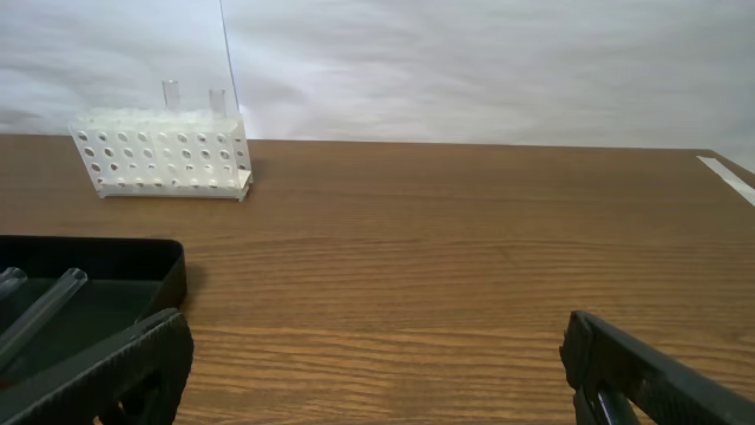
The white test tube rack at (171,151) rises 9 cm from the table.
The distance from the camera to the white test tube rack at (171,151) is 43 cm.
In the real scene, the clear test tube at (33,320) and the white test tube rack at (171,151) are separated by 21 cm, point to point.
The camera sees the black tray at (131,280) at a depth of 34 cm.
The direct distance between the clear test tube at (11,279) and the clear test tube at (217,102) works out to 35 cm.
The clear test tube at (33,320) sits 30 cm from the camera.
